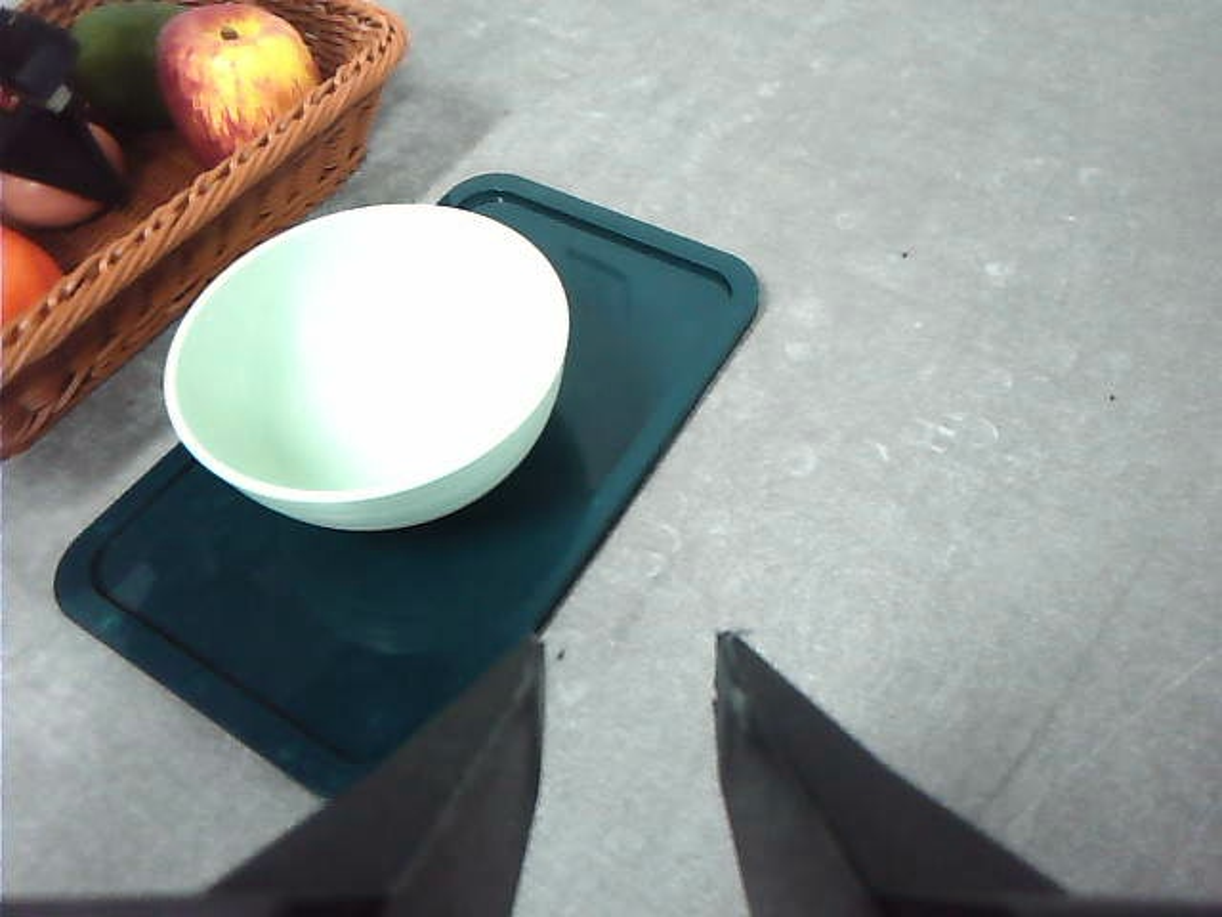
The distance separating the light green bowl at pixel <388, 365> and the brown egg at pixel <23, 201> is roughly 194 mm.
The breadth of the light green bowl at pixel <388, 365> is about 127 mm.
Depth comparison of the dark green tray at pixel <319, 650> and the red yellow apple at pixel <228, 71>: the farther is the red yellow apple.
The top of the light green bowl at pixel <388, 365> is 66 mm above the tabletop.
